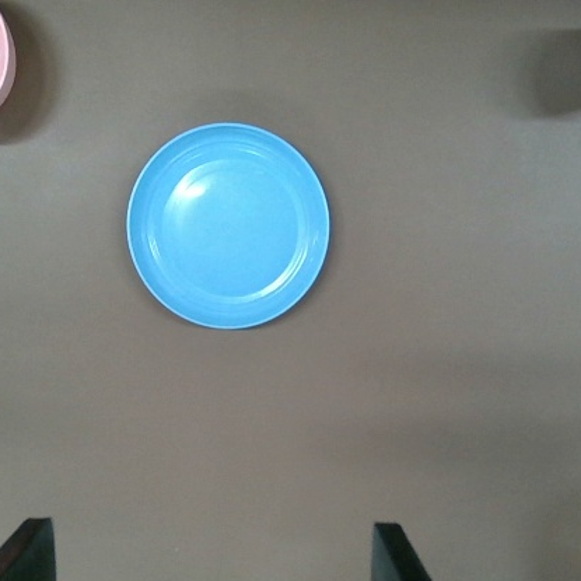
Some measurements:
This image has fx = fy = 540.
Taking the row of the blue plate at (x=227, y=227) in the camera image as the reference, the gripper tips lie below it.
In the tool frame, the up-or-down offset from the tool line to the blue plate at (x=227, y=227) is 126 mm up.
